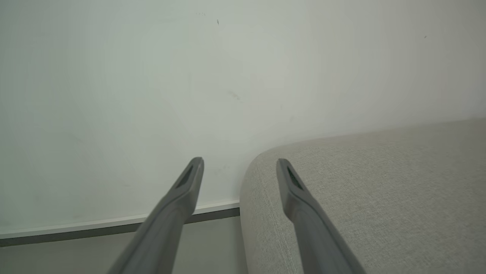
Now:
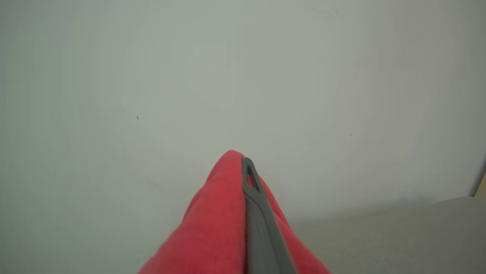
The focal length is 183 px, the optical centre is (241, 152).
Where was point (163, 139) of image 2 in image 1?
[226, 43]
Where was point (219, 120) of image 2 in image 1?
[278, 19]
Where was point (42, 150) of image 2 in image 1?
[120, 61]
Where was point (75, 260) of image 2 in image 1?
[153, 171]
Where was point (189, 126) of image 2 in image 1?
[250, 28]
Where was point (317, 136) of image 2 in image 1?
[373, 35]
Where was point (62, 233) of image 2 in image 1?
[142, 144]
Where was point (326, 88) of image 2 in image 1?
out of view
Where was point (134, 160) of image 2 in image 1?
[201, 67]
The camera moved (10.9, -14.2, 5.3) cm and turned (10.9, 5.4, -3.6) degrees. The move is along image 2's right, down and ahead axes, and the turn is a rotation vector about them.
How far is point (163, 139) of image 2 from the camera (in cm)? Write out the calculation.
In image 1: (226, 43)
Lens distortion: small
Corrected for the turn = (226, 43) rotated by (-10.9, -5.4, 3.6) degrees = (216, 84)
Parallax in y = 84 − 139 = -55 px
Pixels from centre = 84 − 152 = -68 px
Depth = (focal length × move down − pixels from centre × move ahead) / parallax = (183 × (-14.2) − (-68) × 5.3) / (-55) = (-2598.6 − (-360.4)) / (-55) = -2238.2 / (-55) = 40.7 cm
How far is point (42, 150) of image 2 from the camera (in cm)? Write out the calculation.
In image 1: (120, 61)
Lens distortion: too large to triangulate
Depth ≈ 36.1 cm
